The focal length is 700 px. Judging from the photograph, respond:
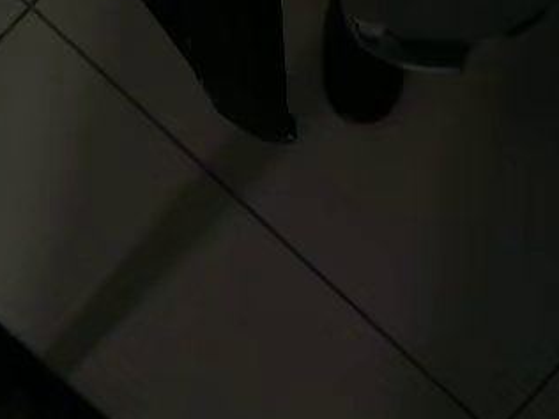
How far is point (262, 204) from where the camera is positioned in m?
0.676

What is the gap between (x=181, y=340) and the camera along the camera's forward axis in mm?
684

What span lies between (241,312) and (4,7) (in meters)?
0.371

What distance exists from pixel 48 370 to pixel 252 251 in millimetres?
223

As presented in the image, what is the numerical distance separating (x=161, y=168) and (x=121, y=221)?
64mm

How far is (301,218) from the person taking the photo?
2.203 ft

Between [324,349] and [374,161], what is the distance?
0.185 metres

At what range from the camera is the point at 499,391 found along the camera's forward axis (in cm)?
64.9

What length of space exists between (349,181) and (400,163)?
52 mm

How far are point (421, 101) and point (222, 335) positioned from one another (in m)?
0.293

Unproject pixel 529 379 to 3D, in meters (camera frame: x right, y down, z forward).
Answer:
(0.241, 0.164, 0.645)

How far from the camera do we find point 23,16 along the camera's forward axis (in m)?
0.706

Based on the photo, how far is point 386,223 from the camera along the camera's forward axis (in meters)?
0.662

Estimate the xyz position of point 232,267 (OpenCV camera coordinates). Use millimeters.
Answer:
(-42, 56, 678)

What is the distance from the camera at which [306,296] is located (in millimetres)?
670

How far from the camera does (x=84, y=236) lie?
696mm

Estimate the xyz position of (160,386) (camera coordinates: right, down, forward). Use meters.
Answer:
(-0.111, 0.169, 0.686)

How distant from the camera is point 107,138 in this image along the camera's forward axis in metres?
0.694
